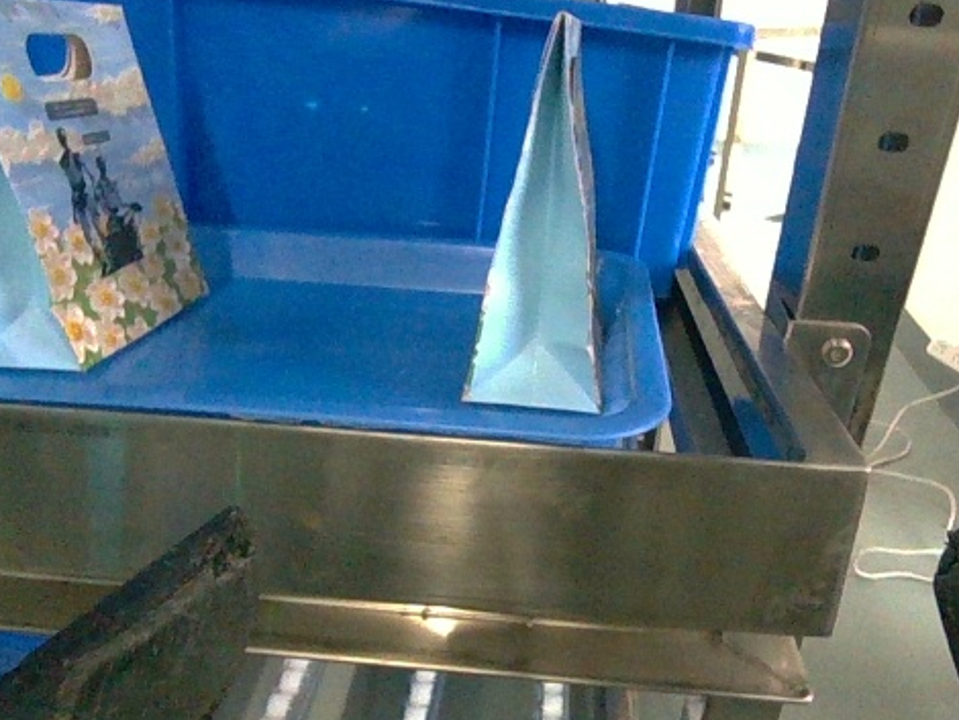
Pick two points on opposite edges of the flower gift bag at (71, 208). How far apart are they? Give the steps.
Real size: about 16.6 cm
Opposite edges: (47, 0), (90, 365)
Apparent size = sqrt((90 - 47)^2 + (365 - 0)^2) = 368 px
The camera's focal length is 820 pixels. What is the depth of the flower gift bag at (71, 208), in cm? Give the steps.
Distance = focal length * real size / apparent size = 820 * 16.6 / 368 = 37.0 cm
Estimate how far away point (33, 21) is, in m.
0.357
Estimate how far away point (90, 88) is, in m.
0.388
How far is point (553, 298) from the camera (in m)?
0.344
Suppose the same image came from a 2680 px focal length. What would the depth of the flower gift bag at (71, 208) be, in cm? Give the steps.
Distance = focal length * real size / apparent size = 2680 * 16.6 / 368 = 120.9 cm
